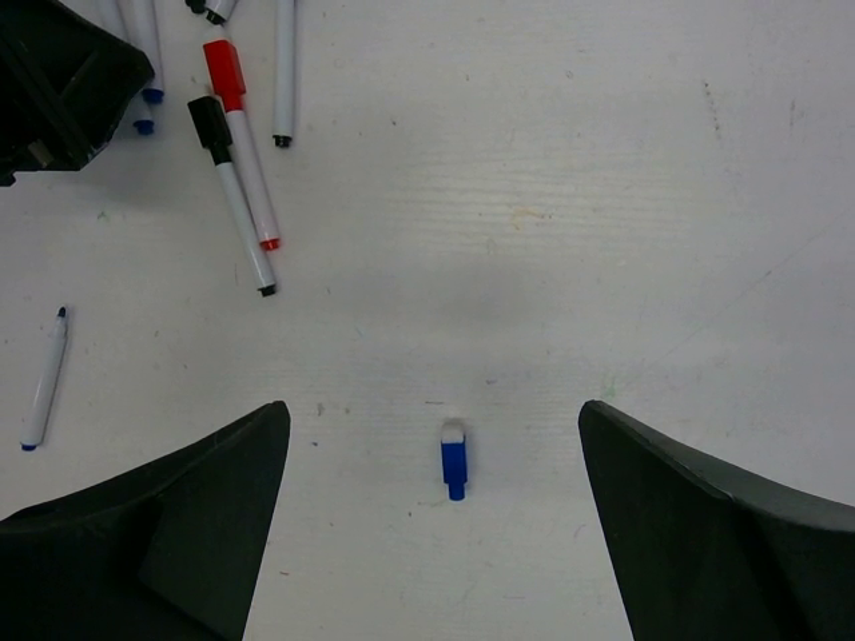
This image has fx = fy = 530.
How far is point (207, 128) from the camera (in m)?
0.263
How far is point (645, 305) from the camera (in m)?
0.269
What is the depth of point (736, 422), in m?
0.274
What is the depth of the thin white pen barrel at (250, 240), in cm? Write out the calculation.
Physical span ~ 6.6 cm
Edges: (223, 164), (267, 285)
Span in pixels = sqrt((267 - 223)**2 + (285 - 164)**2) = 129 px
Distance from the camera = focal length * physical span / span in pixels = 530 * 6.6 / 129 = 27.1 cm
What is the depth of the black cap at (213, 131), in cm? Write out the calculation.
Physical span ~ 3.2 cm
Edges: (202, 98), (223, 162)
Span in pixels = sqrt((223 - 202)**2 + (162 - 98)**2) = 67 px
Distance from the camera = focal length * physical span / span in pixels = 530 * 3.2 / 67 = 25.3 cm
